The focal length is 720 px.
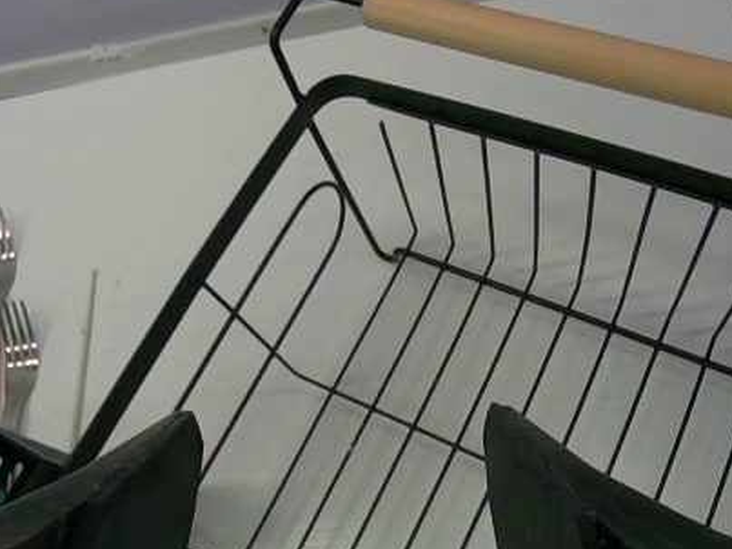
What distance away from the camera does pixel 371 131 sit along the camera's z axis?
20.47 inches

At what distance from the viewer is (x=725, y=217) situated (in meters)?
0.44

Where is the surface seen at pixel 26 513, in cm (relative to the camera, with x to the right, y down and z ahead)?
(-4.3, 3.0, 8.8)

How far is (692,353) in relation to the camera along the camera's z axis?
1.330ft

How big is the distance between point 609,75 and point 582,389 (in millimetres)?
196

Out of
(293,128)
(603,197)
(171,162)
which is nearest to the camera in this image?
(293,128)

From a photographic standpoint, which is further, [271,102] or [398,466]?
[271,102]

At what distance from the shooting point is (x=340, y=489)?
0.41 m

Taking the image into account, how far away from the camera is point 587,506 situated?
3.44 inches

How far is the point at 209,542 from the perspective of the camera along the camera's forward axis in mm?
408

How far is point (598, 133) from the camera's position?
48.0 centimetres

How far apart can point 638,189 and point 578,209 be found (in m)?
0.04

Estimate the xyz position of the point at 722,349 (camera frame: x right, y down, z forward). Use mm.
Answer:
(202, 43, 403)

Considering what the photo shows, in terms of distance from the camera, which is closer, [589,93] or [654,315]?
[654,315]

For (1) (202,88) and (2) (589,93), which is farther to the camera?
(1) (202,88)

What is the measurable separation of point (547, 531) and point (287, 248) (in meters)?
0.41

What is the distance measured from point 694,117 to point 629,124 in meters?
0.04

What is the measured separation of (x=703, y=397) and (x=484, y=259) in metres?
0.15

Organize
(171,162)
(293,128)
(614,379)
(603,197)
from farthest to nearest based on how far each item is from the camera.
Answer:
(171,162) → (603,197) → (614,379) → (293,128)

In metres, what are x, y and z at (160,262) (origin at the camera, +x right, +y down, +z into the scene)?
(-0.144, -0.008, 0.507)

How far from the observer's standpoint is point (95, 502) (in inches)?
3.58

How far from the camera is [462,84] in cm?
52.1

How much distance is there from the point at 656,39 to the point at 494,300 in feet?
0.74
